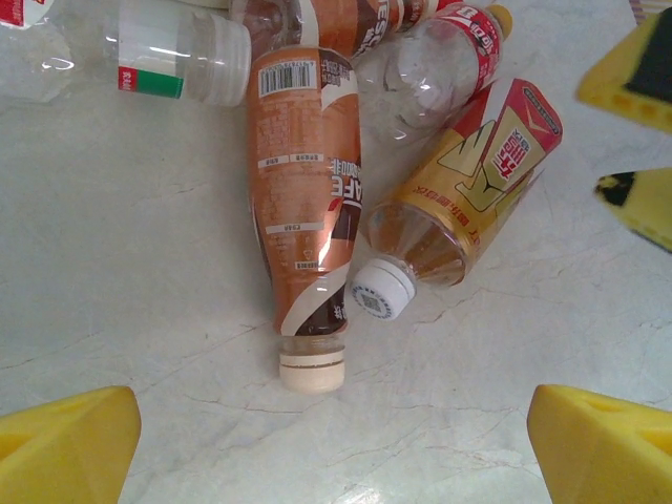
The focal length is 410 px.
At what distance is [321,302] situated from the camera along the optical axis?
0.634ft

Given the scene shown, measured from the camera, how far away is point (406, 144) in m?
0.288

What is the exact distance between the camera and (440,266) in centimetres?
21.5

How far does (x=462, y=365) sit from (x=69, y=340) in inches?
8.84

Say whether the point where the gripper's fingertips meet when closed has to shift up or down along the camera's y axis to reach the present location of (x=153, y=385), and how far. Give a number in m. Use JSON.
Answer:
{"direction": "down", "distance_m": 0.026}

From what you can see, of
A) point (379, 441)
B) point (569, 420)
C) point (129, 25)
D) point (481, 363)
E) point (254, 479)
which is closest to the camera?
point (569, 420)

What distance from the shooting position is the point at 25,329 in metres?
0.171

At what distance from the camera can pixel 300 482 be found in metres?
0.208

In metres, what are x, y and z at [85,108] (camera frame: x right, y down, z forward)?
(-0.121, -0.072, 0.202)

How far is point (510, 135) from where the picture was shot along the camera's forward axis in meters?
0.242

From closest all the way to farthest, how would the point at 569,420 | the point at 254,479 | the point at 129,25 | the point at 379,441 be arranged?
1. the point at 569,420
2. the point at 129,25
3. the point at 254,479
4. the point at 379,441

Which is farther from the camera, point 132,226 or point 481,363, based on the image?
point 481,363

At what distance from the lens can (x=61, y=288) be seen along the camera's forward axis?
7.11 inches

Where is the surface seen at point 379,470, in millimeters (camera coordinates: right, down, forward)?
(28, 121, 229)

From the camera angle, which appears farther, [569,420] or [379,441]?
[379,441]

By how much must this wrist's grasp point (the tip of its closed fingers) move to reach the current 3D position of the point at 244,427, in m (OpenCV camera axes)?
(-0.043, 0.051, 0.109)

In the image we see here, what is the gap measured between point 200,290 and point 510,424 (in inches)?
8.84

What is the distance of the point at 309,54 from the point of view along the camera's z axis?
0.191m

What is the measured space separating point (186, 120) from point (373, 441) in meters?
0.206

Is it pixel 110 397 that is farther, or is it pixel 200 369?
pixel 200 369

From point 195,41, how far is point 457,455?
0.272m

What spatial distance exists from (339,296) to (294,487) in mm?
100

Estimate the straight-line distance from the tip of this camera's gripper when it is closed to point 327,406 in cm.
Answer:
13.9

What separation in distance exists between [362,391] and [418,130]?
6.21 inches

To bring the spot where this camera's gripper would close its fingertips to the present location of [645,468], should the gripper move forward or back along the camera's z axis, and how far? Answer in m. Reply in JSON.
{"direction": "back", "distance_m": 0.032}

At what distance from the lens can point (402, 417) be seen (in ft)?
0.797

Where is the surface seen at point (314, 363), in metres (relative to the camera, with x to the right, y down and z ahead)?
(-0.007, 0.052, 0.193)
